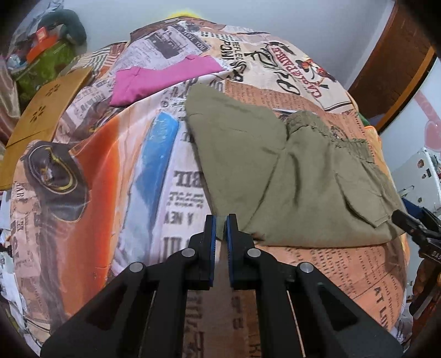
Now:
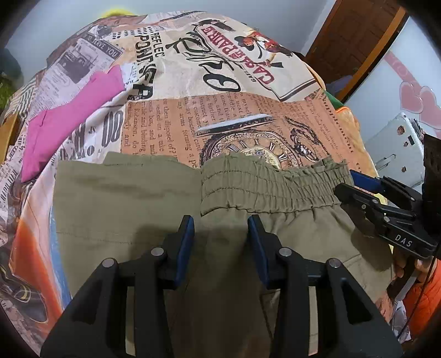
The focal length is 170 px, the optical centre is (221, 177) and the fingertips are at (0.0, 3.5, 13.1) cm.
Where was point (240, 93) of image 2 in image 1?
[300, 96]
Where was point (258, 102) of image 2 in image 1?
[310, 105]
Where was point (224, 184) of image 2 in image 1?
[304, 119]
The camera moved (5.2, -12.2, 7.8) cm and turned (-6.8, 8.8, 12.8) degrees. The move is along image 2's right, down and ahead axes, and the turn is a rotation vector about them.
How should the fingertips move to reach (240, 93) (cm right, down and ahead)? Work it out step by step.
Same point in image 1: (300, 96)
Lens distortion: too large to triangulate
Depth by eye ≈ 24.8 cm
Right of the camera ≈ 3.1 cm
Down from the camera ≈ -13.5 cm
From the fingertips = (right, down, depth) - fingertips = (3.1, -13.5, 24.8) - (0.0, 3.5, 13.1) = (3.1, -17.0, 11.7) cm
Between the fingers? no
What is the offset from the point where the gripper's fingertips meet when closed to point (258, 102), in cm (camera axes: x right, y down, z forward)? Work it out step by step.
Same point in image 1: (310, 105)
Lens distortion: too large to triangulate
Depth by eye ≈ 25.3 cm
Right of the camera ≈ 6.0 cm
Down from the camera ≈ -12.1 cm
From the fingertips = (right, down, depth) - fingertips = (6.0, -12.1, 25.3) - (0.0, 3.5, 13.1) = (6.0, -15.6, 12.2) cm
Between the fingers? no
